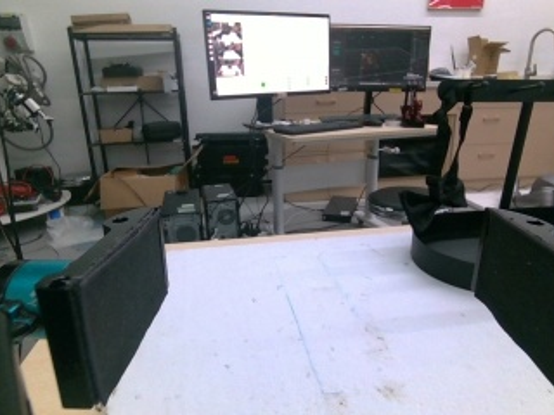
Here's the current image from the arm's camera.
What's the depth to the black metal shelf at (127, 95)?
[A] 5.6 feet
[B] 9.7 feet
[B]
Which of these is closer to the viewer: the desk at (348, 132) or the spot at (23, 113)?
[A] the spot at (23, 113)
[B] the desk at (348, 132)
[B]
From where this photo was taken, how far away is the spot at (132, 33)?
[A] 16.4 feet
[B] 8.4 feet
[B]
Which one is farther, camera-wise: the spot at (399, 66) or the spot at (177, 272)?
[A] the spot at (399, 66)
[B] the spot at (177, 272)
[A]
Please identify which of the spot at (270, 49) and the spot at (18, 104) is nearest the camera.
[A] the spot at (18, 104)
[B] the spot at (270, 49)
[B]
What distance is the spot at (80, 37) from the camera at?
[A] 8.4 feet
[B] 17.8 feet
[A]
